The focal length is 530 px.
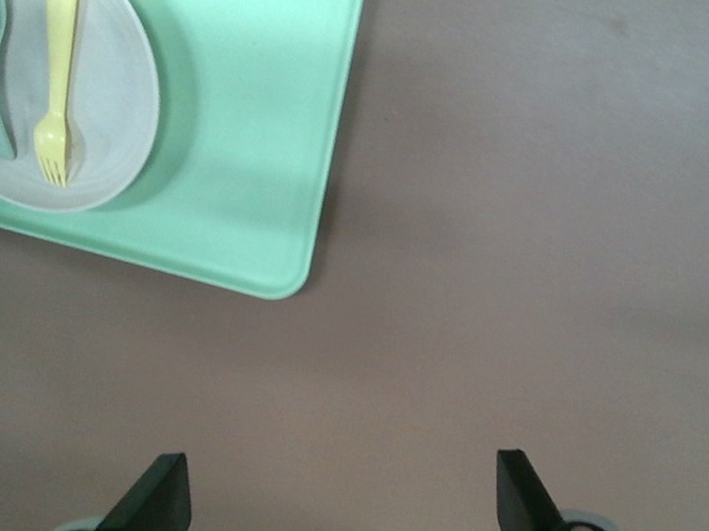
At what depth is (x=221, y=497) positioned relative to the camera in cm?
53.7

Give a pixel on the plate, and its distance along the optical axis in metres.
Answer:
(117, 106), 0.395 metres

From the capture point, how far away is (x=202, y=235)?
42.5 cm

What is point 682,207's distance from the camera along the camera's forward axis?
13.80 inches

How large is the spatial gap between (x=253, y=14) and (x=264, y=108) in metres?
0.062

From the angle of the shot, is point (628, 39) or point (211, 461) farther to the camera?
point (211, 461)

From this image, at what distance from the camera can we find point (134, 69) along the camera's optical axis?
0.382m

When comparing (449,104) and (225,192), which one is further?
(225,192)

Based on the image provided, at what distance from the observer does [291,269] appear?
42.1 centimetres

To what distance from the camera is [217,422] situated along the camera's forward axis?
19.67 inches

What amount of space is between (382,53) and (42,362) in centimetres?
42.6

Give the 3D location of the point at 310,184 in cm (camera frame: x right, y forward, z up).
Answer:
(-3.2, 39.1, 6.0)

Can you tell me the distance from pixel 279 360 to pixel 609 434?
0.945 feet

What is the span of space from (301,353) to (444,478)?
179 mm

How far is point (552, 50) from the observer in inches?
13.02

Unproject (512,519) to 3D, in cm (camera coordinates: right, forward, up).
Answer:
(4.0, 13.0, -6.4)

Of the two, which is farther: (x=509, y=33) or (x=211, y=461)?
(x=211, y=461)

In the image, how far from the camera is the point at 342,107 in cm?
36.9
